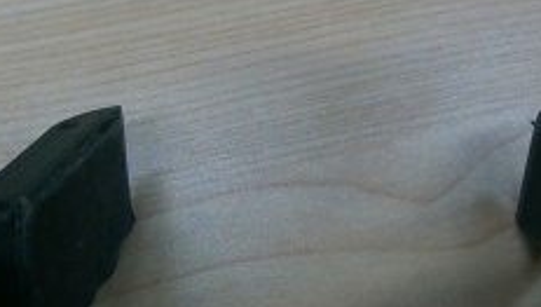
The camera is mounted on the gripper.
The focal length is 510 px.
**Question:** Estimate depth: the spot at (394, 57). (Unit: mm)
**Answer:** 140 mm

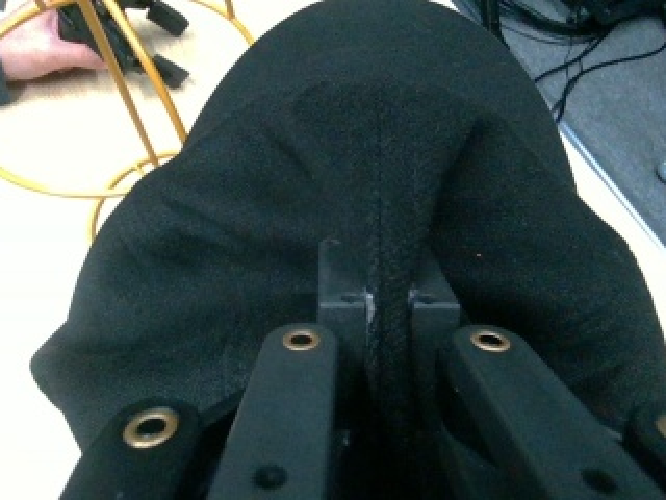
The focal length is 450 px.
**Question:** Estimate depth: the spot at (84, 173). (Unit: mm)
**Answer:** 428 mm

